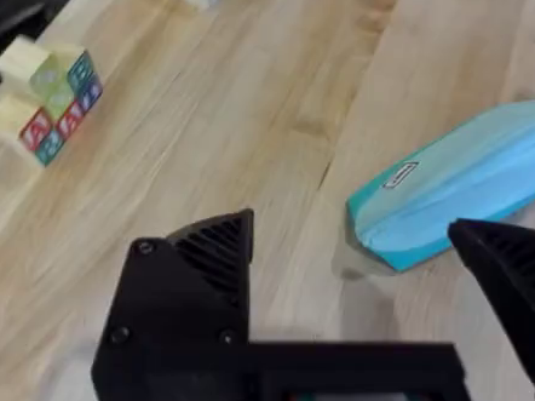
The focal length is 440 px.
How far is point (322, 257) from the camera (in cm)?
37.6
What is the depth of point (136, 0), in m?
0.47
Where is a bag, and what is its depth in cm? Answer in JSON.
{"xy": [476, 177], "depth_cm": 31.3}
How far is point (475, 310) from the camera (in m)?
0.36
